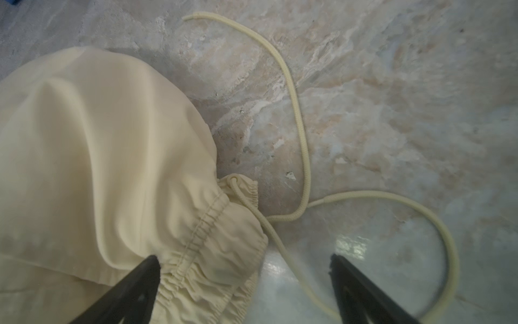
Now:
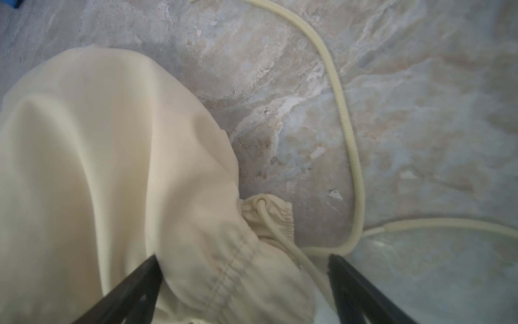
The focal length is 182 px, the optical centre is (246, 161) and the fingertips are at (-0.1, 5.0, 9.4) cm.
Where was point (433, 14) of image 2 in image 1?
[357, 49]
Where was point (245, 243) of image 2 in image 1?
[218, 199]
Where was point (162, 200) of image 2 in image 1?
[159, 165]
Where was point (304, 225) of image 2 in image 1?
[267, 200]
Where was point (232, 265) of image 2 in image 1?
[208, 213]
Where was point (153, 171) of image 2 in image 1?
[150, 144]
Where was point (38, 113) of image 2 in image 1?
[54, 95]
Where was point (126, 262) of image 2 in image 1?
[116, 215]
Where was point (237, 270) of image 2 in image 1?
[212, 217]
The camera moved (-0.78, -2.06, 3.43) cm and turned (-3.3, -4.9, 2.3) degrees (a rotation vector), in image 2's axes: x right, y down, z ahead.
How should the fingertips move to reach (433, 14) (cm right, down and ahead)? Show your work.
Same point in image 1: (357, 49)
Lens distortion: small
With the camera's turn undone = (357, 49) rotated by (3.3, 4.9, -2.3) degrees = (379, 21)
Shift in x = 379 - 433 = -54 px
Pixels from centre = 379 - 246 = 133 px
Depth = (focal length * move right - pixels from centre * move ahead) / shift = (182 * (-0.78) - 133 * 3.43) / (-54) = (-141.96 - 456.19) / (-54) = -598.15 / (-54) = 11.1 cm
Right of the camera: about 11.5 cm
Down from the camera: about -8.4 cm
Offset = (right, down, depth) - fingertips = (11.5, -8.4, 11.1) - (-0.1, 5.0, 9.4) = (11.6, -13.4, 1.7) cm
Between the fingers? no
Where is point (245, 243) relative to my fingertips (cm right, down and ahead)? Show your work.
Same point in image 1: (218, 199)
Lens distortion: small
With the camera's turn undone = (218, 199) rotated by (3.3, 4.9, -2.3) degrees = (235, 189)
Shift in y = 189 - 243 = -54 px
Pixels from centre = 189 - 161 = 28 px
Depth = (focal length * move down - pixels from centre * move ahead) / shift = (182 * (-2.06) - 28 * 3.43) / (-54) = (-374.92 - 96.04) / (-54) = -470.96 / (-54) = 8.7 cm
Right of the camera: about -0.1 cm
Down from the camera: about 3.7 cm
Offset = (right, down, depth) - fingertips = (-0.1, 3.7, 8.7) - (-0.1, 5.0, 9.4) = (0.0, -1.3, -0.7) cm
Between the fingers? maybe
